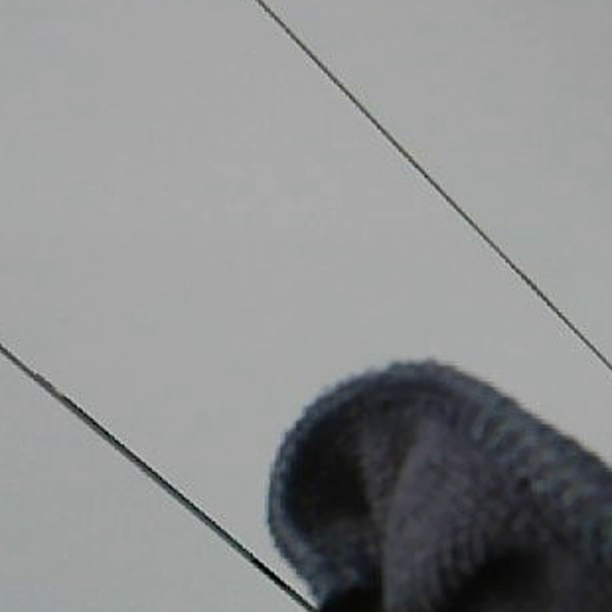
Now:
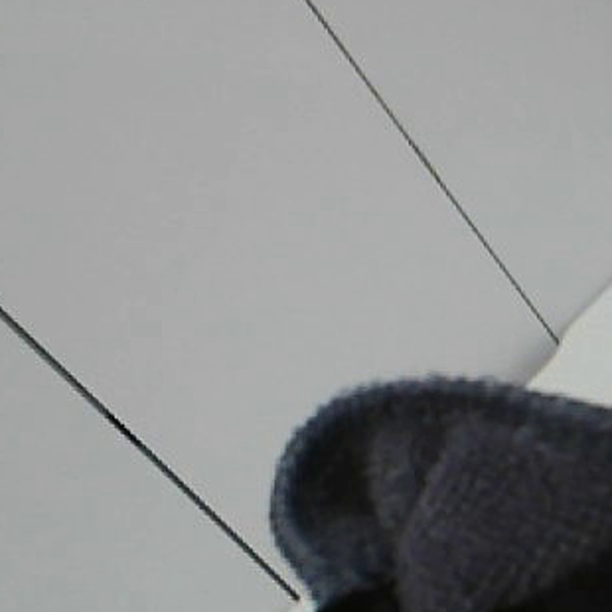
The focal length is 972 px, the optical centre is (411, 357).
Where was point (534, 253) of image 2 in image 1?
out of view
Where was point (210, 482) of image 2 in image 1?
hidden
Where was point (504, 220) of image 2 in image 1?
out of view
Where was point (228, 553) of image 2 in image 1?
out of view
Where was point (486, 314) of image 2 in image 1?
[610, 428]
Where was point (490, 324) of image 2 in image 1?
out of view
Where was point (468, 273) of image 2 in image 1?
[588, 388]
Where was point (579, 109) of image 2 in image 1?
out of view
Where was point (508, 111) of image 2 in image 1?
[611, 229]
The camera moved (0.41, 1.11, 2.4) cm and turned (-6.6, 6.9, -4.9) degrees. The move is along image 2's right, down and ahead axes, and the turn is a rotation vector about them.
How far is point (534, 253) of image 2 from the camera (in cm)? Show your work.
Match in image 1: out of view, so can't triangulate
Estimated depth ≈ 96.7 cm
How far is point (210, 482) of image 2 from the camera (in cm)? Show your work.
Match in image 1: hidden, so can't triangulate
Estimated depth ≈ 82.8 cm
